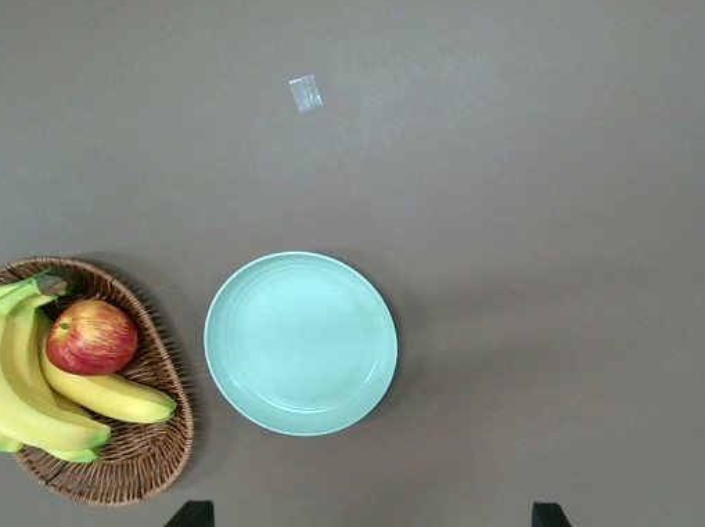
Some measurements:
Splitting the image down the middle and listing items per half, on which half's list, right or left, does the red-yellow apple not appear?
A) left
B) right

B) right

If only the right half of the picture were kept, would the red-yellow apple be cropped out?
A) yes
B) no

A) yes

